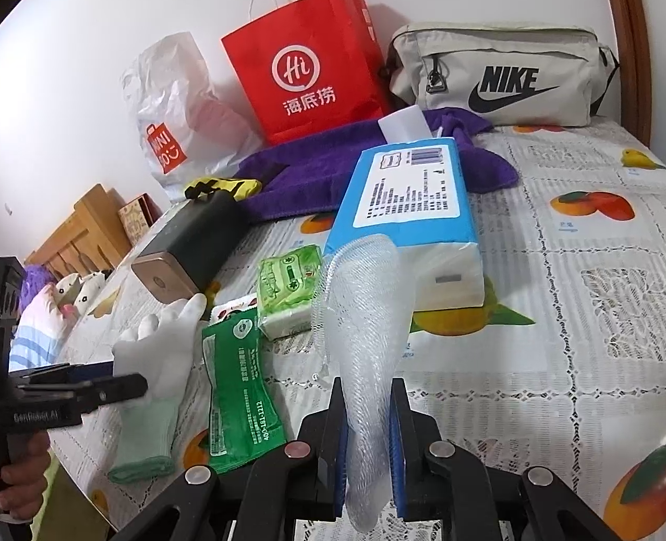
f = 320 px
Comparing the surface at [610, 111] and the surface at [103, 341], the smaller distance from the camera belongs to the surface at [103, 341].
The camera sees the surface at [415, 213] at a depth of 18 centimeters.
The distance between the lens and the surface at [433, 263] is 17 centimeters.
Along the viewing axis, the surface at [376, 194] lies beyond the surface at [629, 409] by 12 centimeters.
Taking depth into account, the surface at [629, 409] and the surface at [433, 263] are 14 centimeters apart.
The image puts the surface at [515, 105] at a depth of 37 centimeters.
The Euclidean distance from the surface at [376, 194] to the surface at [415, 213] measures 4 centimeters.
